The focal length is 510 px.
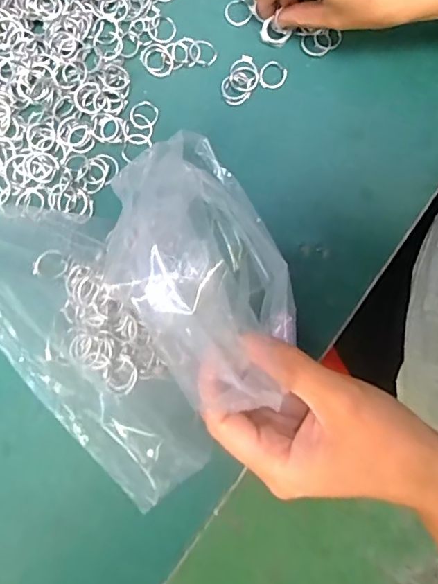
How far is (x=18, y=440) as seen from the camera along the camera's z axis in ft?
1.18

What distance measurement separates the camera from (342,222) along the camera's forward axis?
34.6 centimetres

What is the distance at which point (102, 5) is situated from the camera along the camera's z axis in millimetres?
332

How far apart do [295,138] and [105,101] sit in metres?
0.14

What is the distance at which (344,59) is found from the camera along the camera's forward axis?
0.34 meters

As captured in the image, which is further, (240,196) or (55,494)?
(55,494)

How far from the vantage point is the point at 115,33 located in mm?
335

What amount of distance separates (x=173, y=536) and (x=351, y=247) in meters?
0.21

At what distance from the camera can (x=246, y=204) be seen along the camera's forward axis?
323mm

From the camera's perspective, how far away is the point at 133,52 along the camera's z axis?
0.34m

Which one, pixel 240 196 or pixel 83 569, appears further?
pixel 83 569

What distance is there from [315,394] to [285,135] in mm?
172

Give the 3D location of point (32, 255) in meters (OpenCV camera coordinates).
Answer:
(-0.118, -0.026, 0.323)

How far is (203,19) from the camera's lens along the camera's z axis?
1.108ft

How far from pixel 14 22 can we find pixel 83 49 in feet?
0.18

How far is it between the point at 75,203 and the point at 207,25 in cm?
16.2

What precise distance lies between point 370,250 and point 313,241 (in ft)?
0.13

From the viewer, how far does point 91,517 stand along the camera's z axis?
0.36 meters

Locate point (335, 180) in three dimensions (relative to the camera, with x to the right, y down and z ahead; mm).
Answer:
(80, -80, 344)

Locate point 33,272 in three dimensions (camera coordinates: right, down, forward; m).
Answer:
(-0.117, -0.016, 0.325)
